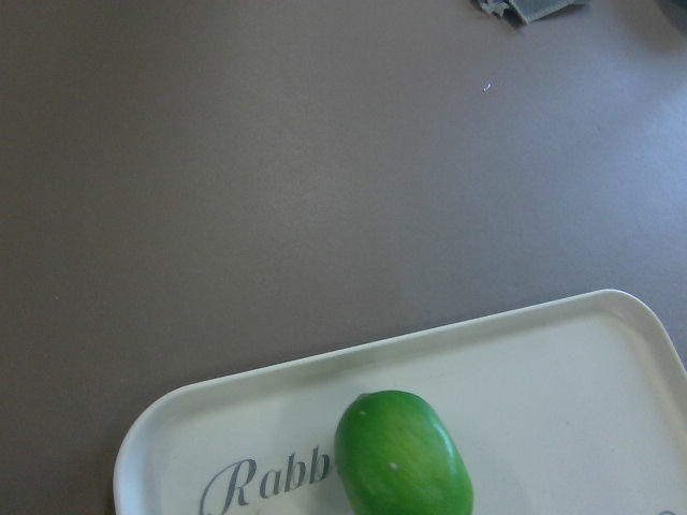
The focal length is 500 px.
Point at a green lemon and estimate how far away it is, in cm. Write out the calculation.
Position in the image: (399, 461)
Edge pixels: (335, 452), (458, 452)
Span in the image = 458 - 335 = 123 px
Actual span ≈ 5.0 cm
Distance = focal length × actual span / span in the image = 500 × 5.0 / 123 = 20.3 cm
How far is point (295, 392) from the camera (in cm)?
23.6
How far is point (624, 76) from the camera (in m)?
0.41
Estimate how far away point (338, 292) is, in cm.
26.4
